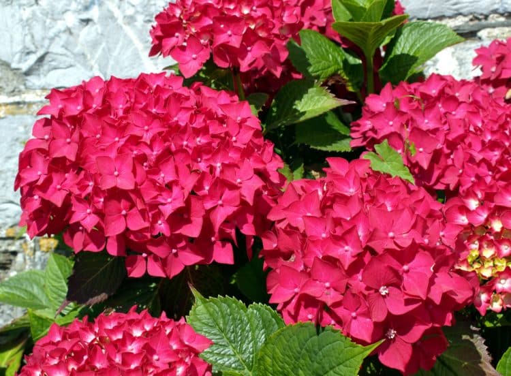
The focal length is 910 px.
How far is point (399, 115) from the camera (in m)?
0.711
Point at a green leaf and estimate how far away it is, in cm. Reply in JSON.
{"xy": [311, 353], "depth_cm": 53.8}
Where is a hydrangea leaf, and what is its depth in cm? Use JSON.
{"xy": [232, 331], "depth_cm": 59.3}
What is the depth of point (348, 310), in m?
0.555
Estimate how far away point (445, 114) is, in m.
0.702
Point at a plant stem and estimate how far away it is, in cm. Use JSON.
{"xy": [369, 75], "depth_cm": 80.9}
